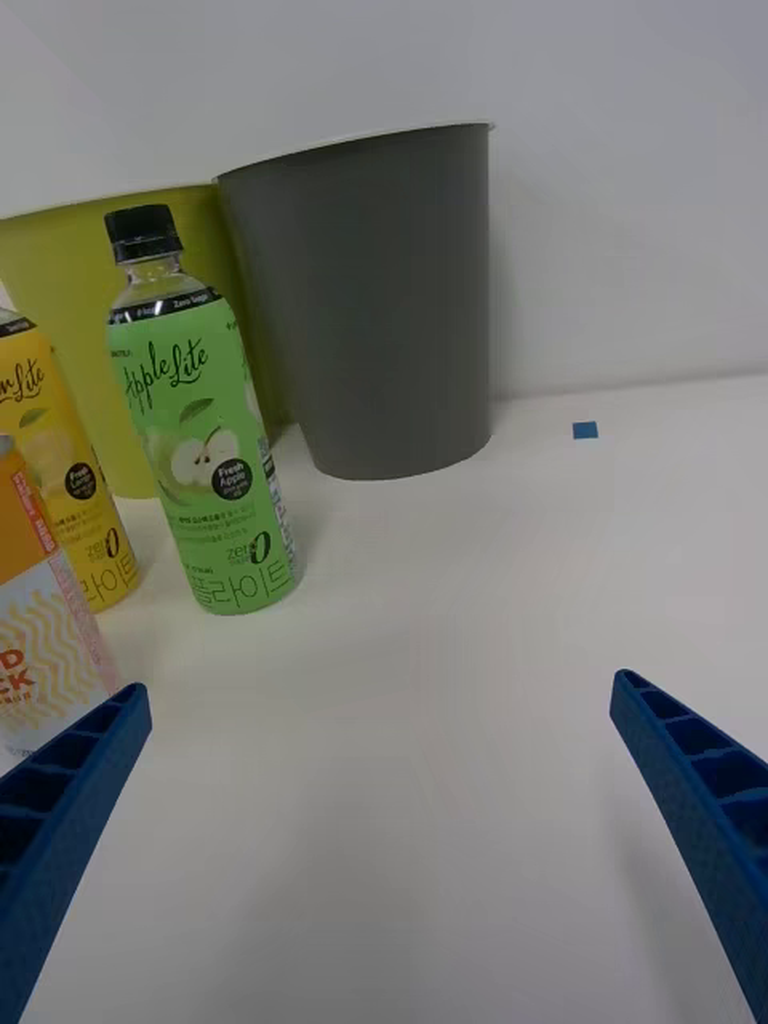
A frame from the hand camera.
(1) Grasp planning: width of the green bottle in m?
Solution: Approximately 0.060 metres
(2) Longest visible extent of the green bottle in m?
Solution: Approximately 0.204 metres
